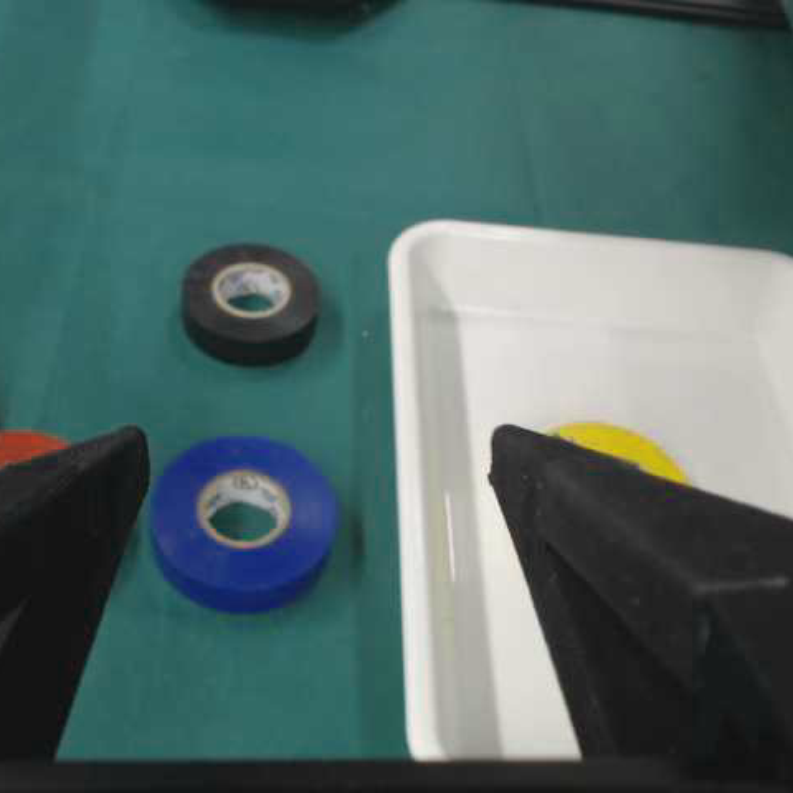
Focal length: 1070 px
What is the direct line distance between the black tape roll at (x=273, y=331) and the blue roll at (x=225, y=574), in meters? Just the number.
0.129
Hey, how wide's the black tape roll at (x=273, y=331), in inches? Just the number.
2.5
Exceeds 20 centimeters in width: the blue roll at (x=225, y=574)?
No.
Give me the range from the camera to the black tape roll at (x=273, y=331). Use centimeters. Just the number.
48.5
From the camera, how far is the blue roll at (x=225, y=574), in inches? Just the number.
15.8
